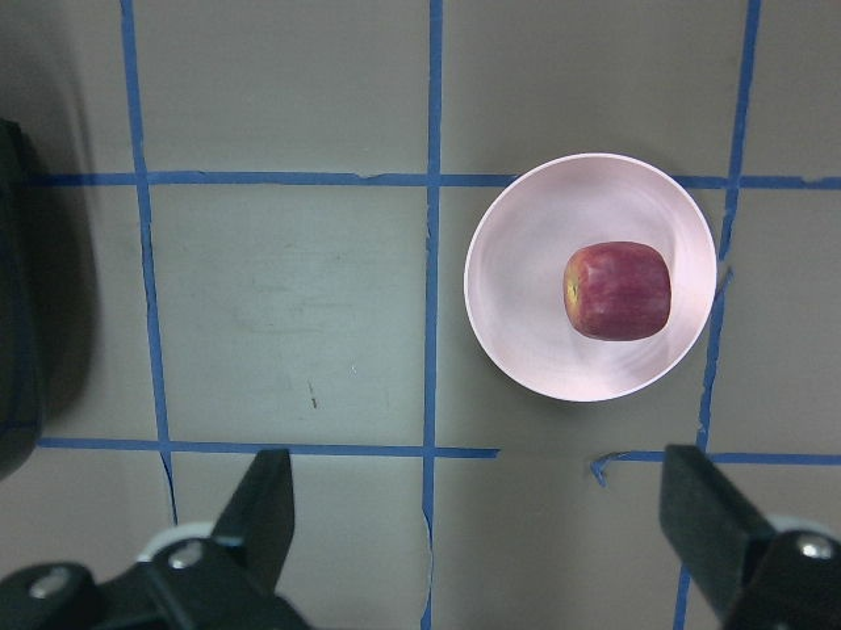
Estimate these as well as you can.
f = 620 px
For someone facing the lens head-on, which arm, left or right, would have to reach across their body to touch the apple? Format: JSON
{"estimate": "right"}

If a gripper is opened to exactly fit the apple and then used on the bowl at pixel x=573, y=202, would the opening be too narrow or too wide? Format: JSON
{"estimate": "too narrow"}

If the robot turned its wrist camera as little as possible so that the apple ended up dead centre, would it turn right or left? Format: JSON
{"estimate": "right"}

From one position equally far from both, which of the apple or the bowl at pixel x=573, y=202 would still fit entirely in the frame at a tighter zoom? Format: JSON
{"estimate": "the apple"}

